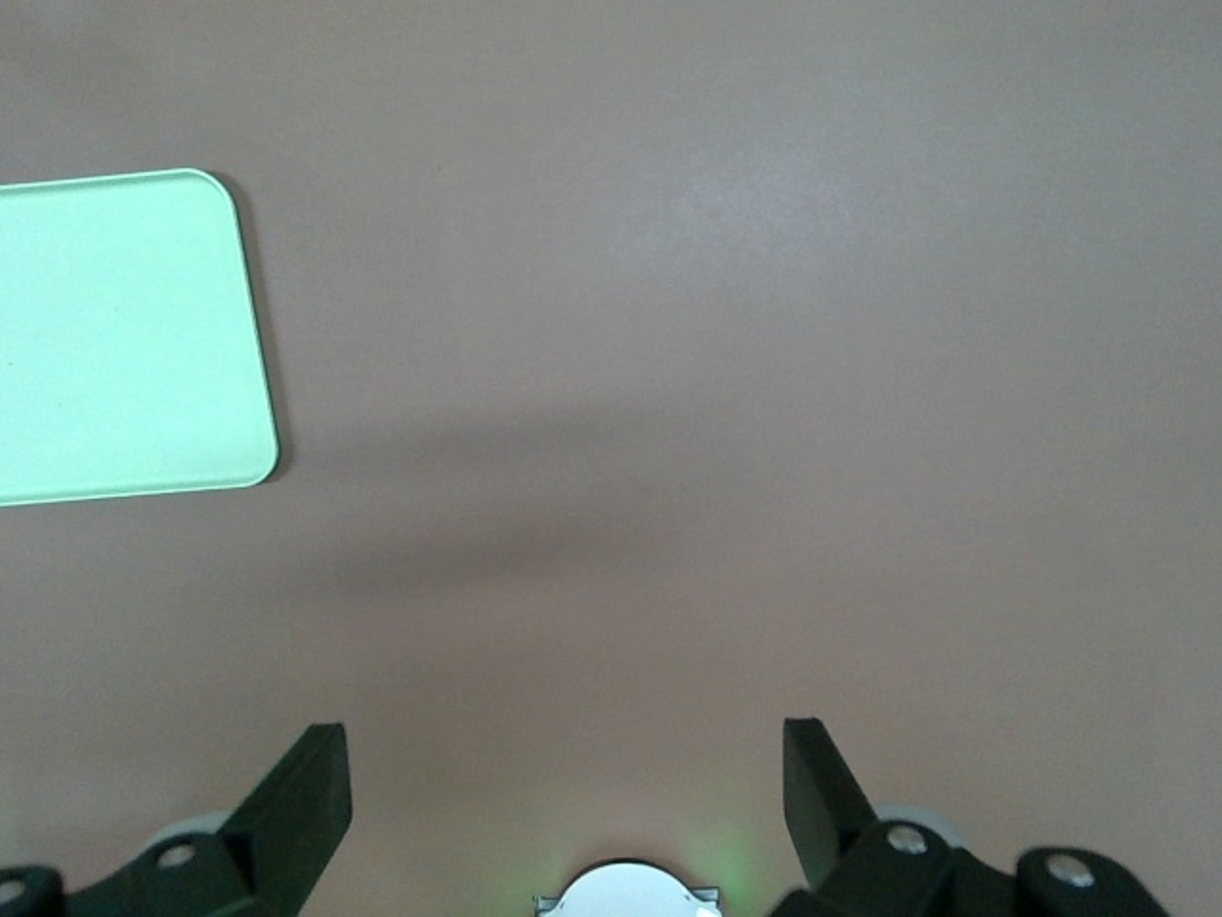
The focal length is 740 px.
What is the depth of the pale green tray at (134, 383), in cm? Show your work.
Physical size ≈ 26.9 cm
Opposite edges: (115, 177), (140, 493)
Size in the image = √((140 - 115)² + (493 - 177)²) = 317 px
Depth = focal length · physical size / size in the image = 740 · 26.9 / 317 = 62.8 cm
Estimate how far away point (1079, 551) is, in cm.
64.2
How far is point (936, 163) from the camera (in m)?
0.578
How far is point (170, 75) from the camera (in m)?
0.586
